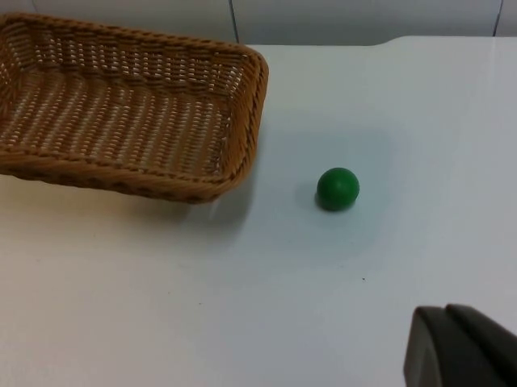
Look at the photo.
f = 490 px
Give a pixel on the basket, and its distance along the optical axis in m. If it isn't there, say 'unknown'.
Answer:
(122, 113), 0.600 m
Find the ball. Give the pixel, then the depth in m. If it isn't there, say 'unknown'.
Answer:
(338, 189), 0.497 m
